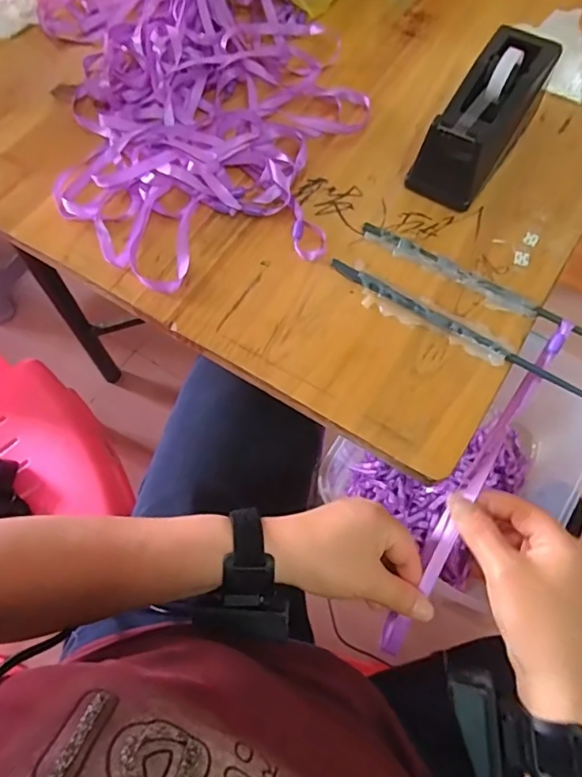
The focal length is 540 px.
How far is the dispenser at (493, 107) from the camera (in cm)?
45.8
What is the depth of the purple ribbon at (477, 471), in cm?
40.5
